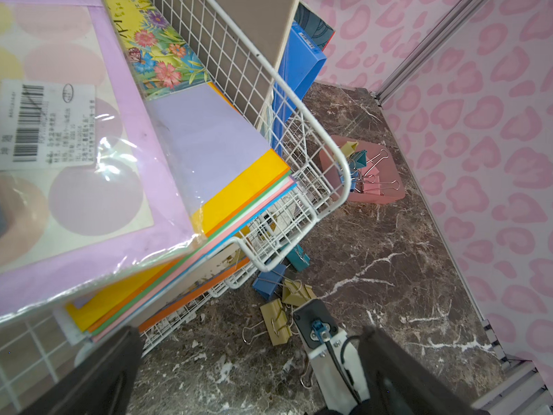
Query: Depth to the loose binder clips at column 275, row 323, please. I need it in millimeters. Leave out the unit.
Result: 327
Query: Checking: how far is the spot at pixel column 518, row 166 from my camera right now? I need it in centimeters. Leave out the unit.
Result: 57.6
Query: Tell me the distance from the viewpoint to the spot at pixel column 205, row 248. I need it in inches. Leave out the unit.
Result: 5.0
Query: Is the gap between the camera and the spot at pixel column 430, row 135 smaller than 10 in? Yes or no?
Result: no
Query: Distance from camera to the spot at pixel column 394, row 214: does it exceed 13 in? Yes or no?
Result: yes
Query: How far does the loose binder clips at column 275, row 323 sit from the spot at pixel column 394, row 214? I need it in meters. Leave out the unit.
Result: 0.383
